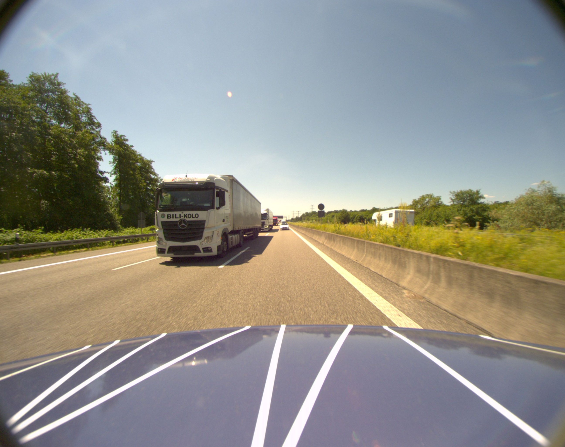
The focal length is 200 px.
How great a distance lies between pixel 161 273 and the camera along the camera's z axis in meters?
6.83

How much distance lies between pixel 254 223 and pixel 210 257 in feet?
33.0

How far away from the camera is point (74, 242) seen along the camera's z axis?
493 inches

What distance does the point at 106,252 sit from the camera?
13002 millimetres

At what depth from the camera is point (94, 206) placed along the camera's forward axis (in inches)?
832

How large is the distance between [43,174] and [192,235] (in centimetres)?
1945

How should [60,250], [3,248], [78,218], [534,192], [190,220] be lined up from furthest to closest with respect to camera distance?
[534,192], [78,218], [60,250], [3,248], [190,220]

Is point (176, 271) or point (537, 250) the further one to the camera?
point (176, 271)

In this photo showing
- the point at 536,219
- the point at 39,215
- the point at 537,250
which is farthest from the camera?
the point at 536,219

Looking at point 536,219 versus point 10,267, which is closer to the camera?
point 10,267

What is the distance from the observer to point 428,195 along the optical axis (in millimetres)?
68653

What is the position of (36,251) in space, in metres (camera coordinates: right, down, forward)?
(-15.37, 1.63, 12.35)

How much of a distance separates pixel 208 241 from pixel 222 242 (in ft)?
3.41

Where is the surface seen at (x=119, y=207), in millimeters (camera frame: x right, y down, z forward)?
(-29361, -3164, 35448)

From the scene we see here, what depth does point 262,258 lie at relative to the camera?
942 centimetres

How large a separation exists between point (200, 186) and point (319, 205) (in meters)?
15.8

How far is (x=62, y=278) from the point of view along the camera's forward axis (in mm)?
6492

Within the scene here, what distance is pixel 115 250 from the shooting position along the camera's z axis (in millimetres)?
14163

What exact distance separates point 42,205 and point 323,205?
87.2ft

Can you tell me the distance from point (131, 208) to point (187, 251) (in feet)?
123

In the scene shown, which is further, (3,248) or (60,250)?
(60,250)

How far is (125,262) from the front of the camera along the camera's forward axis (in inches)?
361

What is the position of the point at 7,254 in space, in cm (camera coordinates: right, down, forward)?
(-1320, 136, 949)
